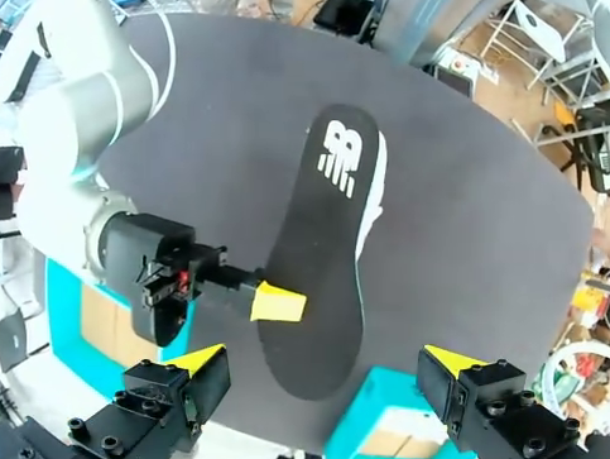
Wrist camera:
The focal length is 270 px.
The distance from the camera to pixel <447, 225> is 495 mm.
From the lens, the insole located at <327, 244> is about 197 mm away.
Relative to the camera, pixel <387, 401> sits at a depth of 393 mm.
Of pixel <346, 125> and pixel <528, 352>, the lower depth value goes to pixel <346, 125>.
Pixel <505, 429> has a depth from the camera of 35 mm.
